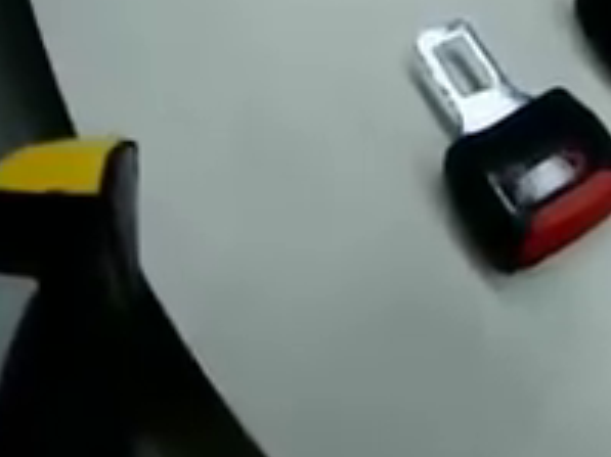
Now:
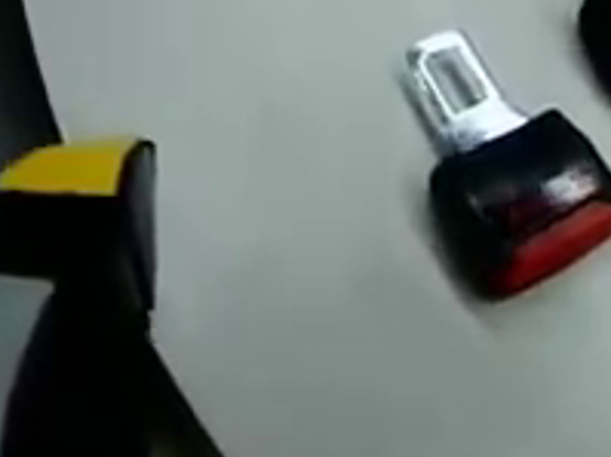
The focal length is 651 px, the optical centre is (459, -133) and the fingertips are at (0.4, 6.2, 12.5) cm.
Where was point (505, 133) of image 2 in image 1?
[513, 112]
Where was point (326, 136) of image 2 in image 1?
[340, 125]
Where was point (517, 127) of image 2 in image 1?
[525, 106]
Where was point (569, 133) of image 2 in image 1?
[576, 109]
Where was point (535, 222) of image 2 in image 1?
[547, 195]
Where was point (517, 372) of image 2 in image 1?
[534, 344]
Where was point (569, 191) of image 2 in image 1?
[579, 164]
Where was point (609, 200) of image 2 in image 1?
out of view
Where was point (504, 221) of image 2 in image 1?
[517, 196]
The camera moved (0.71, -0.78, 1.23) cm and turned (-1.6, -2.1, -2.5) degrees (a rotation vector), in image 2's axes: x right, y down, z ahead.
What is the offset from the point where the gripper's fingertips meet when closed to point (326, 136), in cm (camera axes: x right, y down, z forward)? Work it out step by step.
Match in image 1: (340, 125)
Lens distortion: noticeable, but triangulation still works here
Without the rotation = (340, 125) rotated by (1.6, 2.1, 2.5) degrees = (355, 98)
Disparity in y = 98 - 136 = -38 px
Pixels from centre = 98 - (-133) = 231 px
Depth = (focal length * move down - pixels from centre * move ahead) / disparity = (651 * (-0.78) - 231 * 1.23) / (-38) = (-507.78 - 284.13) / (-38) = -791.91 / (-38) = 20.8 cm
Right of the camera: about -4.6 cm
Down from the camera: about 9.3 cm
From the fingertips = (right, down, depth) - fingertips = (-4.6, 9.3, 20.8) - (0.4, 6.2, 12.5) = (-5.0, 3.1, 8.3) cm
Would closing now pinch that exact spot? no
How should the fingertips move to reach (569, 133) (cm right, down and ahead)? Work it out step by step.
Match in image 1: (576, 109)
Lens distortion: too large to triangulate
Depth: about 18.6 cm
Right of the camera: about 3.4 cm
Down from the camera: about 8.2 cm
From the fingertips = (right, down, depth) - fingertips = (3.4, 8.2, 18.6) - (0.4, 6.2, 12.5) = (3.0, 2.0, 6.1) cm
Would closing now pinch that exact spot? no
